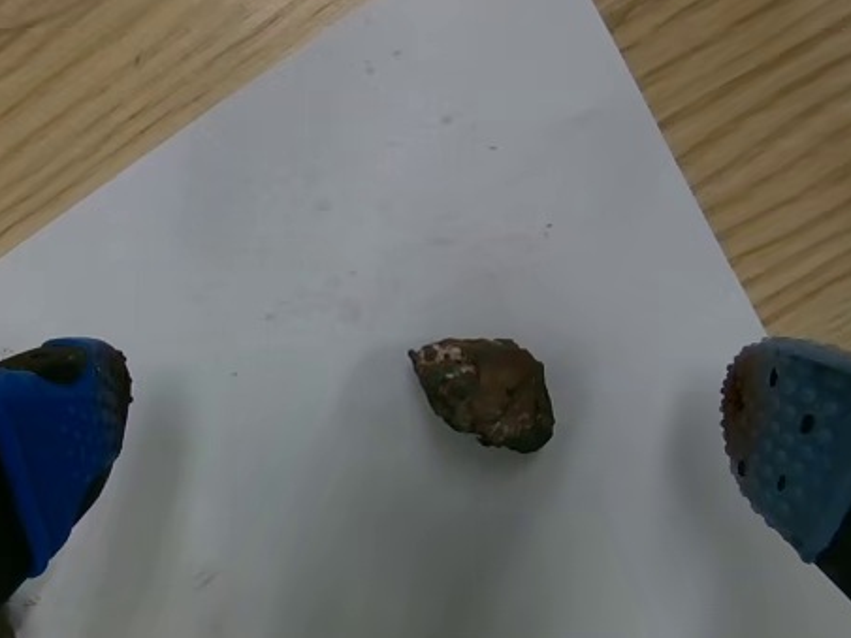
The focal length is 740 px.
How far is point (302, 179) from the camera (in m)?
0.131
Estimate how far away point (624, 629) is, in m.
0.152
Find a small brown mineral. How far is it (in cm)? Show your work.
Location: (486, 390)
Endpoints: (426, 396), (548, 396)
Apparent span = 548 - 426 = 122 px
Physical span: about 2.1 cm
Distance from the camera = focal length * physical span / apparent span = 740 * 2.1 / 122 = 12.7 cm
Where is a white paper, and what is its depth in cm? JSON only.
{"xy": [377, 136], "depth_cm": 13.0}
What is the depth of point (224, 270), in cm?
13.5
